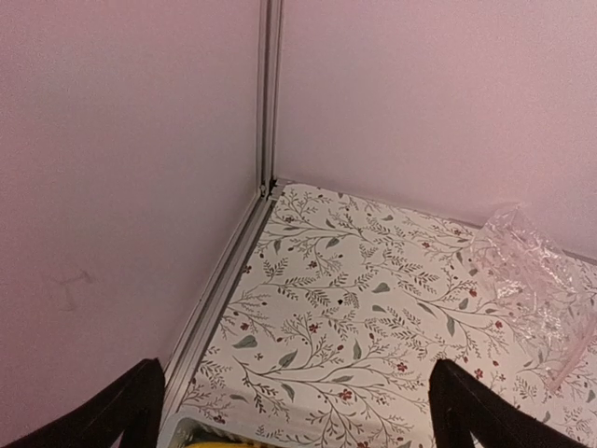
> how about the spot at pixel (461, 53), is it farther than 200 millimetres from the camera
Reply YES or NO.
YES
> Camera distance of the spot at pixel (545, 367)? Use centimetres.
The spot at pixel (545, 367) sits about 38.1 centimetres away.
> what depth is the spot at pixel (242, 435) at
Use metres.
The camera is 0.252 metres from the spot at pixel (242, 435).
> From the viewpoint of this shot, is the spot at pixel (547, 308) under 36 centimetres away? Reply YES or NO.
NO
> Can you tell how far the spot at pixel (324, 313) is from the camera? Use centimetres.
Approximately 45.4 centimetres.
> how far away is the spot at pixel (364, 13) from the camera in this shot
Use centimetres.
Depth: 42.4 centimetres.
